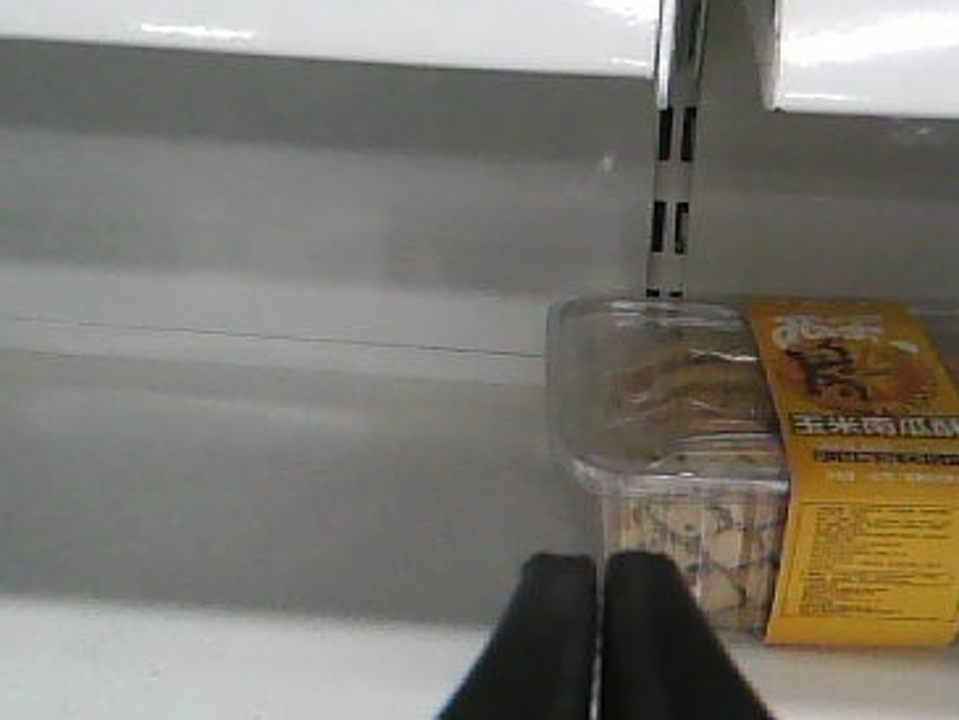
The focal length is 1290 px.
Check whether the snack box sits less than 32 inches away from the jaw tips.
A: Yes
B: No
A
